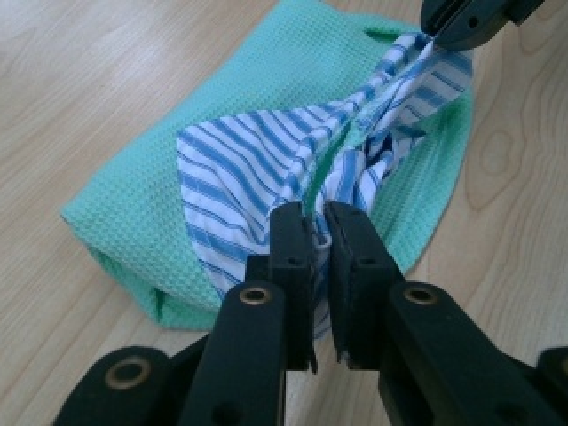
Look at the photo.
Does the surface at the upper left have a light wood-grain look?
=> Yes, it has a light wood-grain look.
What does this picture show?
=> A black gripper is pinching a blue-and-white striped cloth that lies on a folded green cloth on a wood-grain surface.
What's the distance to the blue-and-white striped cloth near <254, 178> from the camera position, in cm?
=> Around 13.5 centimetres.
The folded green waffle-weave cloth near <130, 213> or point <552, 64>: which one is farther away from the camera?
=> point <552, 64>
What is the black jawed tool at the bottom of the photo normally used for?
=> It is used for gripping and picking up objects.
